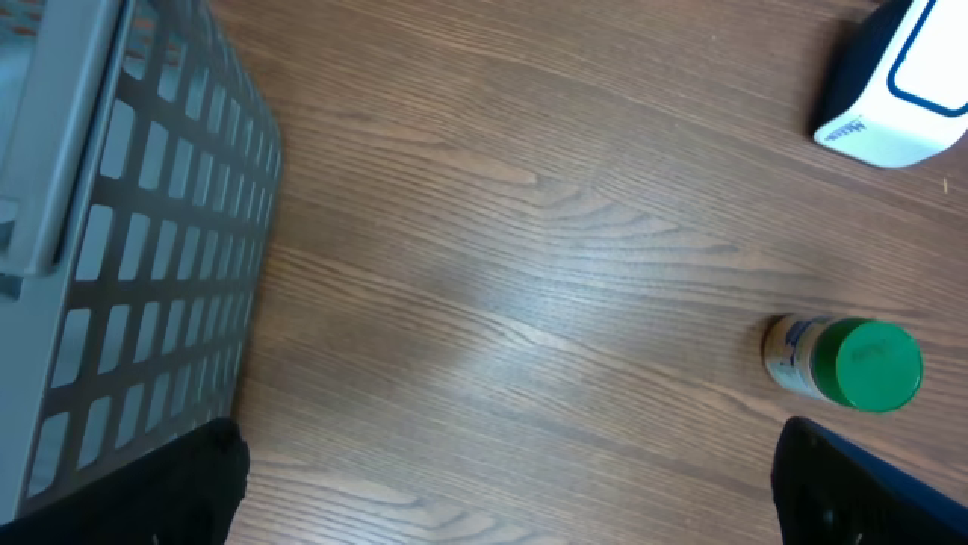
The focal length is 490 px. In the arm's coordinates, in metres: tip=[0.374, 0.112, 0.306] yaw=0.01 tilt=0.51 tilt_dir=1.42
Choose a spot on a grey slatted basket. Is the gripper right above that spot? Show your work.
Grey slatted basket: pixel (142, 143)
Where the gripper would land: (451, 332)
Gap right in the picture ≈ -0.114 m
Gap up in the picture ≈ 0.083 m
Picture right, in the arm's axes = (cos(yaw), sin(yaw)) = (cos(0.01), sin(0.01)) = (1.000, 0.010)
Picture up, in the arm's axes = (-sin(yaw), cos(yaw)) = (-0.010, 1.000)
Move = gap right × picture right + gap up × picture up = -0.114 × (1.000, 0.010) + 0.083 × (-0.010, 1.000) = (-0.115, 0.082) m
Target = tip + move = (0.374, 0.112) + (-0.115, 0.082) = (0.259, 0.194) m
Distance to move = √((-0.115)² + 0.082²) = 0.141 m
Lined up (within 0.02 m)? 0.141 ≥ 0.02, so no
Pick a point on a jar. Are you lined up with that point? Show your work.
Jar: pixel (844, 361)
Where the gripper would land: (451, 332)
Gap right in the picture ≈ 0.275 m
Gap up in the picture ≈ -0.015 m
Picture right, in the arm's axes = (cos(yaw), sin(yaw)) = (cos(0.01), sin(0.01)) = (1.000, 0.010)
Picture up, in the arm's axes = (-sin(yaw), cos(yaw)) = (-0.010, 1.000)
Move = gap right × picture right + gap up × picture up = 0.275 × (1.000, 0.010) + (-0.015) × (-0.010, 1.000) = (0.275, -0.012) m
Target = tip + move = (0.374, 0.112) + (0.275, -0.012) = (0.649, 0.100) m
Distance to move = √(0.275² + (-0.012)²) = 0.275 m
Lined up (within 0.02 m)? 0.275 ≥ 0.02, so no
